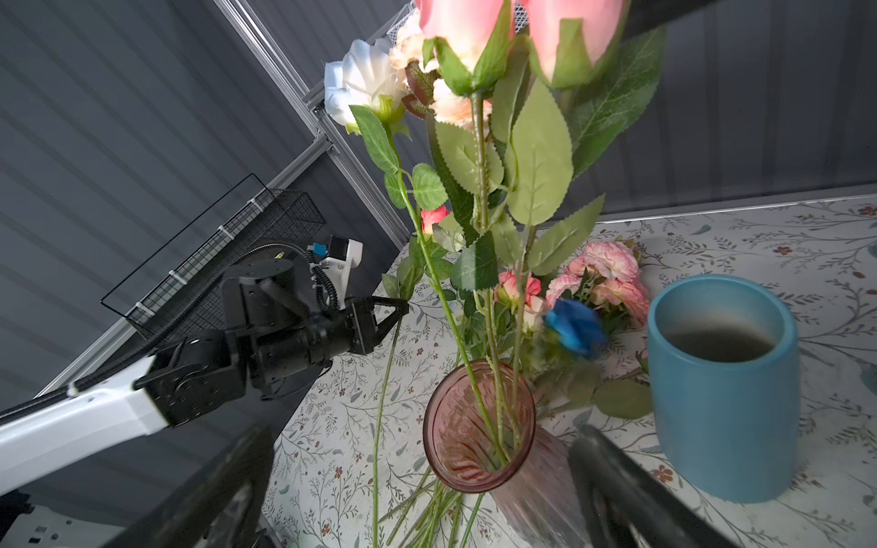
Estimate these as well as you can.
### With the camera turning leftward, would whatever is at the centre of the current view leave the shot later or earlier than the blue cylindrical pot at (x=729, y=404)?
Later.

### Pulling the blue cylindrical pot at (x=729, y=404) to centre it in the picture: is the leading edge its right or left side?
Left.

